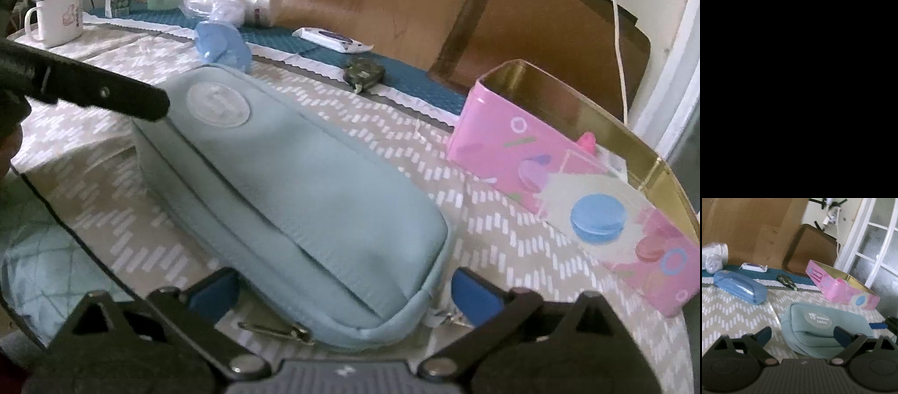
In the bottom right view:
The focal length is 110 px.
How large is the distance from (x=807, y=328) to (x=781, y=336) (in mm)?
47

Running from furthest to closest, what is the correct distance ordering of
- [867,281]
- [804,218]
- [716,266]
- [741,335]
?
[867,281] → [804,218] → [716,266] → [741,335]

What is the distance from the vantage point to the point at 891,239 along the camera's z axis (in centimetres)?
44.3

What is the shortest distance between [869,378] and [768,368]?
5.4cm

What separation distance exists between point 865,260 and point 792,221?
20.63 inches

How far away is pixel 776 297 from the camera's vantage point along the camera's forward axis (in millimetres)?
264

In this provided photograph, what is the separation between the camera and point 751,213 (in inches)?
13.46

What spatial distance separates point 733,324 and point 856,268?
78.1cm

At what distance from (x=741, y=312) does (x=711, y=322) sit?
0.06 metres

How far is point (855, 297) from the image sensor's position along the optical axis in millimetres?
368

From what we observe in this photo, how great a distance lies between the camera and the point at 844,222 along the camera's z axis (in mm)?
600

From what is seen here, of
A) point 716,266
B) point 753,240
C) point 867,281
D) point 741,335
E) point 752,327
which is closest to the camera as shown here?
point 741,335

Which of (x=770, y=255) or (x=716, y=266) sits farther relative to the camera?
(x=770, y=255)

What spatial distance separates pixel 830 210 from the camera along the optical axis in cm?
47.4

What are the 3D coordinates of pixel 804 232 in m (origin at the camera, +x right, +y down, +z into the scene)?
(0.021, -0.319, 0.498)

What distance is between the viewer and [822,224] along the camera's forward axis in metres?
0.54

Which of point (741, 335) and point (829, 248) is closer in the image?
point (741, 335)

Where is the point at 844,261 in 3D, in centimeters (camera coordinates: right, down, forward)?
(32.1, -25.6, 74.3)

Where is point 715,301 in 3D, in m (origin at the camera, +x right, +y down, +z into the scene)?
(-0.161, 0.009, 0.170)

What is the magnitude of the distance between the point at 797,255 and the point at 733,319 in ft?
1.57

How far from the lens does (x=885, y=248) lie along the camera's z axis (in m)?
0.47

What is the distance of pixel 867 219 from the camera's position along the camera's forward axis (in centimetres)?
56.7

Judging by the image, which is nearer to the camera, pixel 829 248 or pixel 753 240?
pixel 753 240
